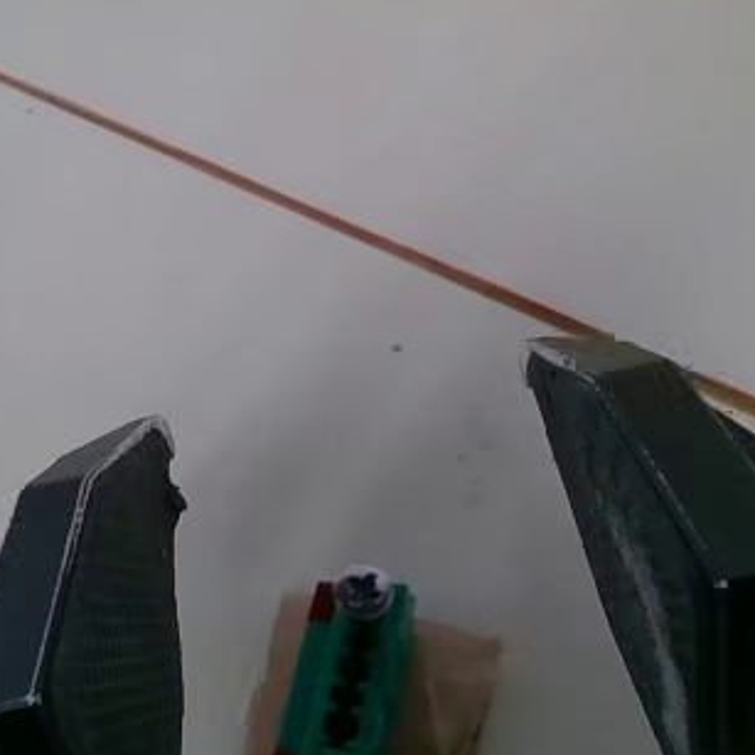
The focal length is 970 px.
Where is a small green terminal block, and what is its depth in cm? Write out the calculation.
Position in the image: (340, 729)
Opposite edges: (289, 696), (394, 724)
Apparent size = √((394 − 289)² + (724 − 696)²) = 109 px
Physical size ≈ 1.2 cm
Depth = focal length × physical size ÷ apparent size = 970 × 1.2 ÷ 109 = 10.7 cm
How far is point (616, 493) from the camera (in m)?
0.079
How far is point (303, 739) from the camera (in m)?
0.107
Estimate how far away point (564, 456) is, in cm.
10.2
